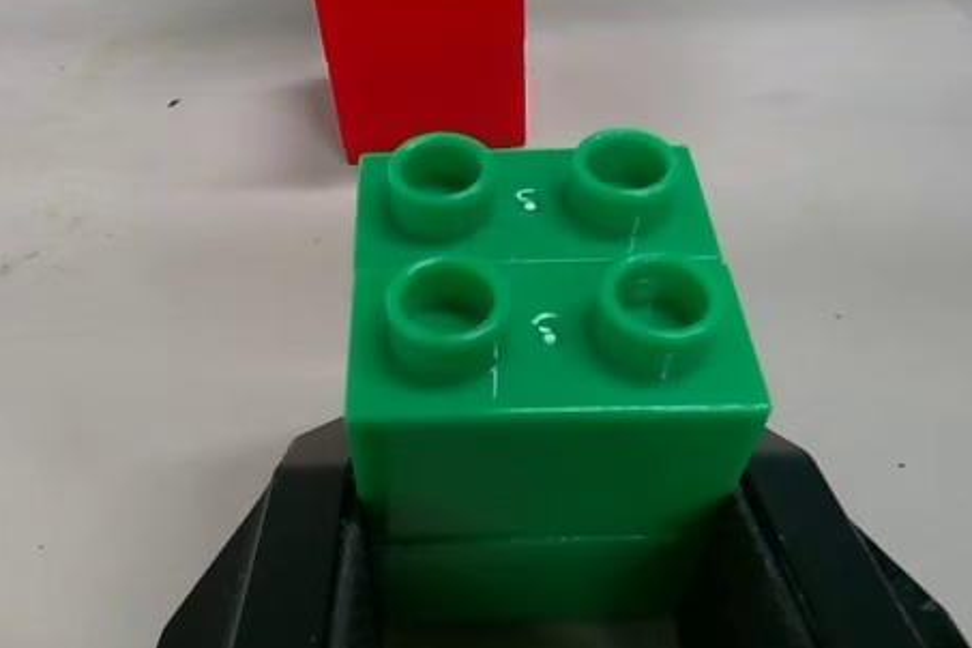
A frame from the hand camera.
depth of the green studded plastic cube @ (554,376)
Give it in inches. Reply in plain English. 3 in from the camera.
